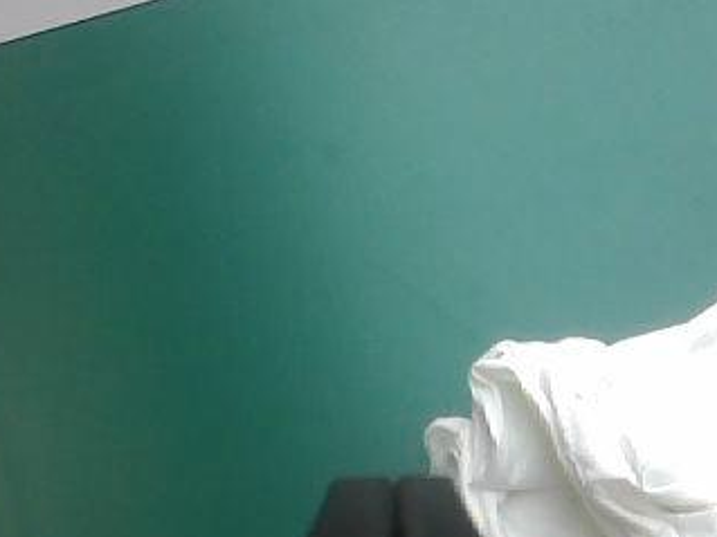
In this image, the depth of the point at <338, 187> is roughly 56.1 centimetres.
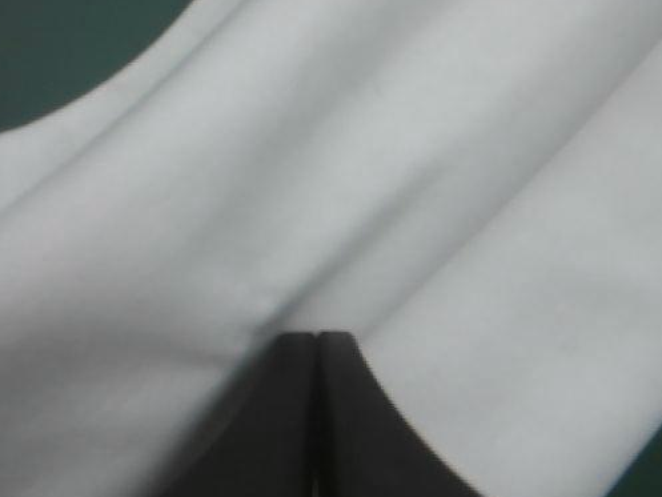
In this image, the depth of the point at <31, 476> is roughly 10.9 centimetres.
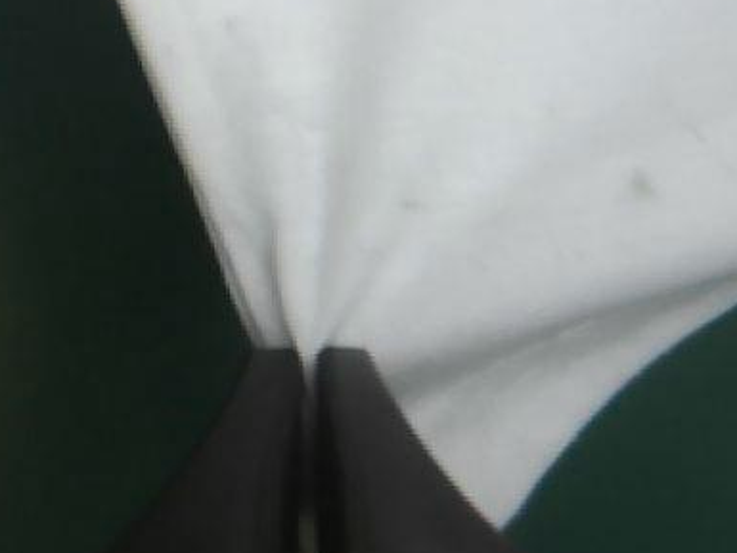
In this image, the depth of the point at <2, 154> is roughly 20.6 centimetres.
